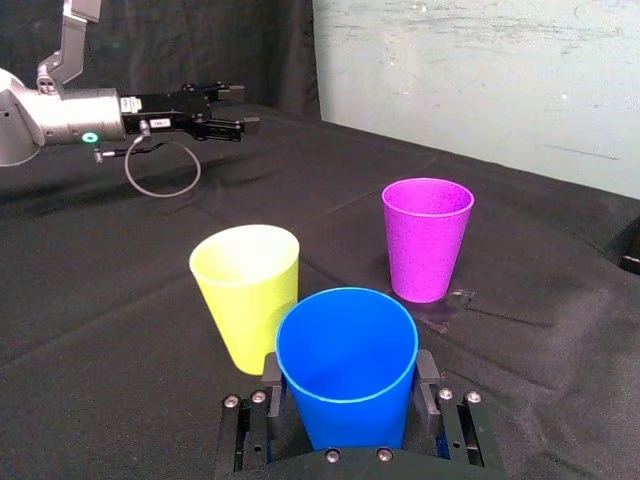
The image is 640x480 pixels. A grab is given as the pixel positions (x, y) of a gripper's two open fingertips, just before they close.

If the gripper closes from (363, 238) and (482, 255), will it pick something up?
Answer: Yes

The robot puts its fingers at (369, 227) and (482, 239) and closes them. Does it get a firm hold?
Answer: Yes

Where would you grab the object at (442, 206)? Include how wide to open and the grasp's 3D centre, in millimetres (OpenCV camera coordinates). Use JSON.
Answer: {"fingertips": [[367, 226], [483, 235]], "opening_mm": 85, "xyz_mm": [75, -11, 296]}

